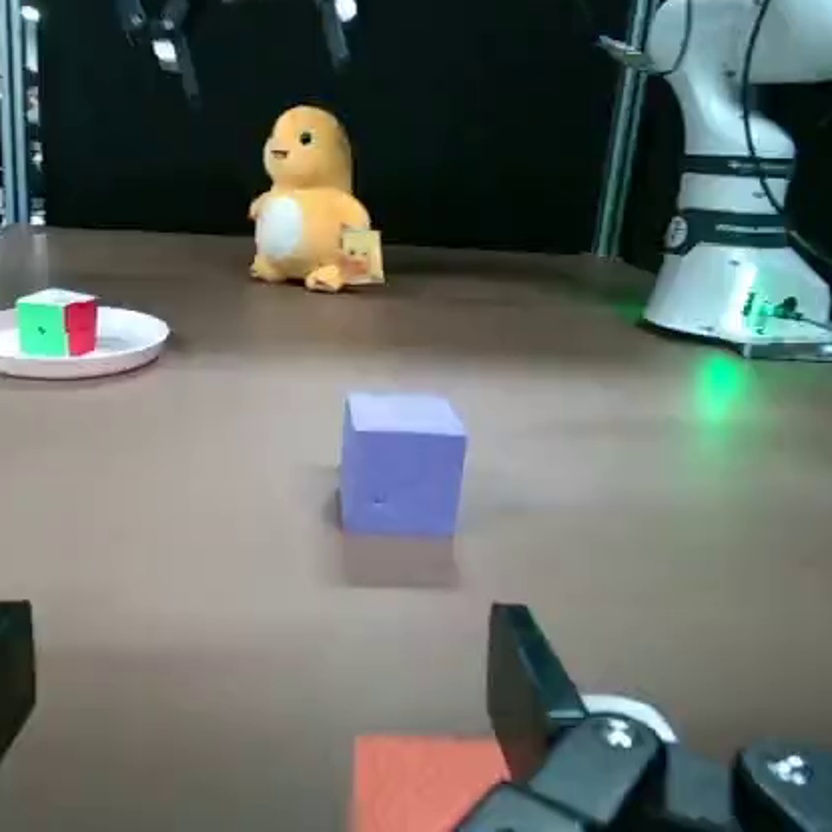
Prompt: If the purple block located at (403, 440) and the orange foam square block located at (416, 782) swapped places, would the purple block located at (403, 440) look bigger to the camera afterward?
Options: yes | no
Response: yes

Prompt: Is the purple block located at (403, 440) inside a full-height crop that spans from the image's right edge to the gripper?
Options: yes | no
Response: yes

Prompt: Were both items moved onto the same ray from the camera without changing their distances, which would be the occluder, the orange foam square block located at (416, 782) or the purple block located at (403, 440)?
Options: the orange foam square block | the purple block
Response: the orange foam square block

